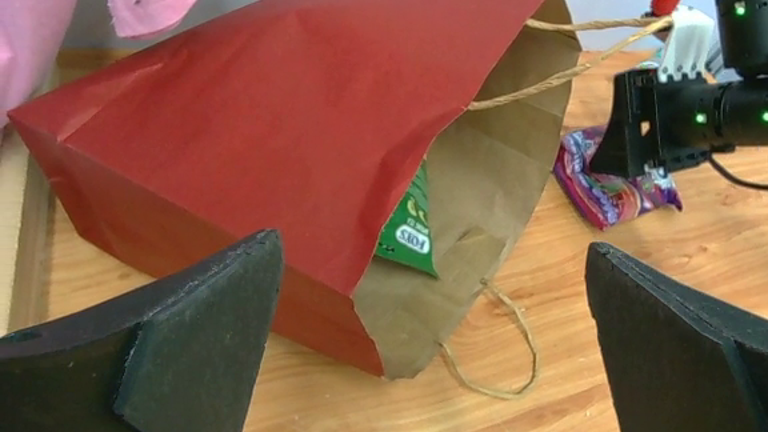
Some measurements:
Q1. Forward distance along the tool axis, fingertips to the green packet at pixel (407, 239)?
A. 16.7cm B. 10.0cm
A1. A

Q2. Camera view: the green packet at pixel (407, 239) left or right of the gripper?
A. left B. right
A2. A

